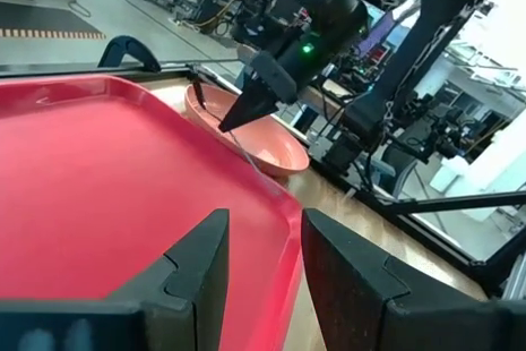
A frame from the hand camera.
### Depth of the tray @ (46, 177) from the viewer? I need it in centimetres.
31.6

### Whether the tray @ (46, 177) is to the gripper's right. Answer yes or no.
No

